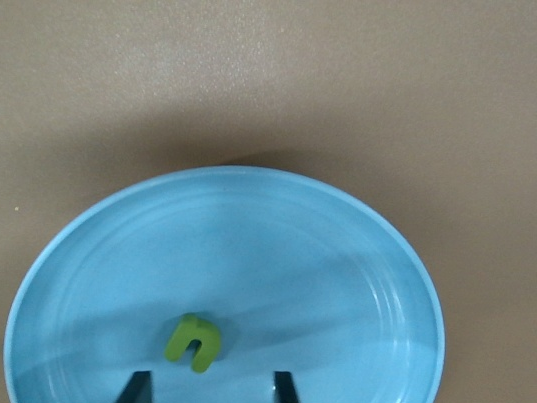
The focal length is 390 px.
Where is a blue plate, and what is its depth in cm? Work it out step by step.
Pixel: (314, 289)
Edges: (8, 325), (441, 320)
Apparent size = √((441 - 8)² + (325 - 320)²) = 433 px
Actual size ≈ 18.4 cm
Distance = focal length · actual size / apparent size = 390 · 18.4 / 433 = 16.6 cm
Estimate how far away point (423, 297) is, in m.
0.171
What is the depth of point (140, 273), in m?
0.174
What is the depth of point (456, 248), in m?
0.188
